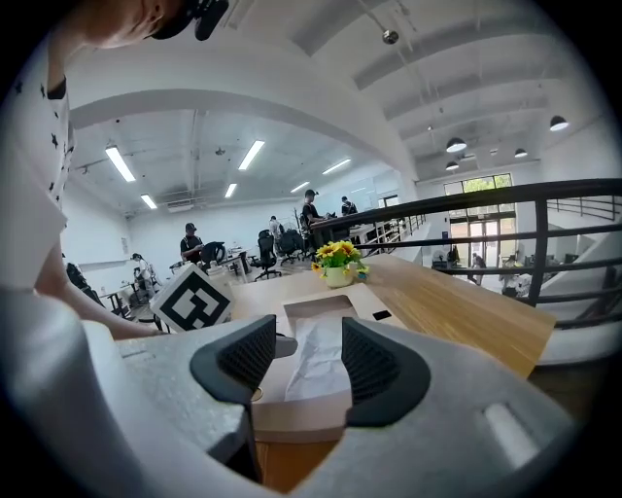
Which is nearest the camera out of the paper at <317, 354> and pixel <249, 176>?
The paper at <317, 354>

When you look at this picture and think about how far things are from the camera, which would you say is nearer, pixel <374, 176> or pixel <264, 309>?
Pixel <264, 309>

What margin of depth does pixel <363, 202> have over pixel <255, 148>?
2.42 meters

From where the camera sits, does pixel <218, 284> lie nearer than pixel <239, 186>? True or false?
True

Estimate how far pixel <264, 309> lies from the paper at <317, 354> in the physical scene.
0.29 meters

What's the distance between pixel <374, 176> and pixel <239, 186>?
5.21 meters

